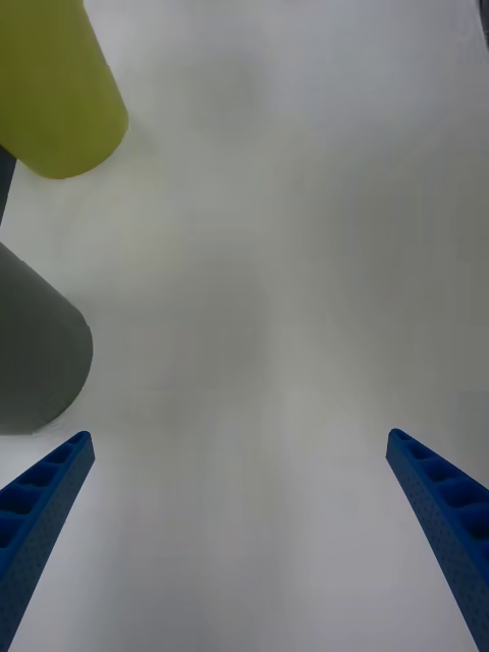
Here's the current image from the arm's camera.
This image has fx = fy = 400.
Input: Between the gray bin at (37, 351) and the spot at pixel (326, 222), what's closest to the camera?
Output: The gray bin at (37, 351)
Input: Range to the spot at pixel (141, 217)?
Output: 477 millimeters
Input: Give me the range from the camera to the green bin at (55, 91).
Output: 409 millimeters
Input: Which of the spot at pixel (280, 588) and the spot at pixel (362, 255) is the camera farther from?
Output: The spot at pixel (362, 255)
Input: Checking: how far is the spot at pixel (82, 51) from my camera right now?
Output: 416 millimeters
